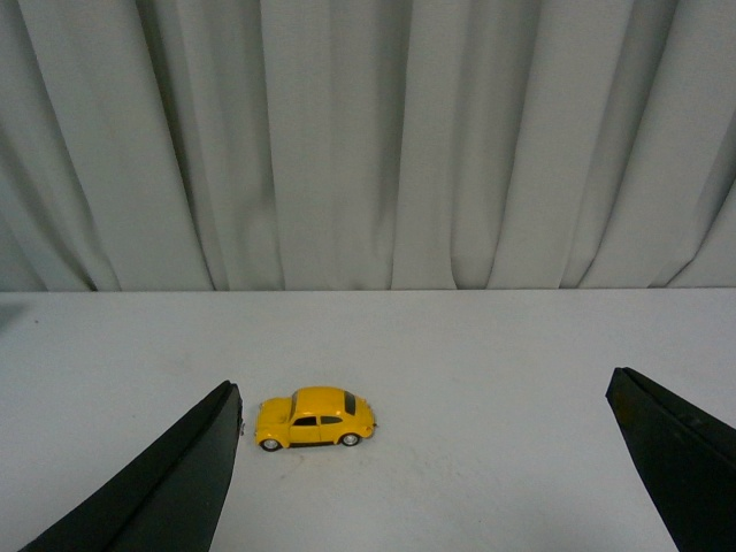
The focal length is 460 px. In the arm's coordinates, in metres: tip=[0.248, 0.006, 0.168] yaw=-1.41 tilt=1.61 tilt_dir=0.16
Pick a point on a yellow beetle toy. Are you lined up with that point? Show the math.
Yellow beetle toy: at (316, 418)
Where the gripper would land if lowered vertically: below the picture
Offset right in the picture ≈ -0.053 m
Offset up in the picture ≈ 0.198 m
Picture right, in the arm's axes = (cos(yaw), sin(yaw)) = (cos(-1.41), sin(-1.41)) = (0.160, -0.987)
Picture up, in the arm's axes = (-sin(yaw), cos(yaw)) = (0.987, 0.160)
Move = offset right × picture right + offset up × picture up = -0.053 × (0.160, -0.987) + 0.198 × (0.987, 0.160) = (0.187, 0.084) m
Goal = tip + move = (0.248, 0.006) + (0.187, 0.084) = (0.435, 0.090) m
Distance to move = √(0.187² + 0.084²) = 0.205 m
Lined up (within 0.02 m)? 0.205 ≥ 0.02, so no
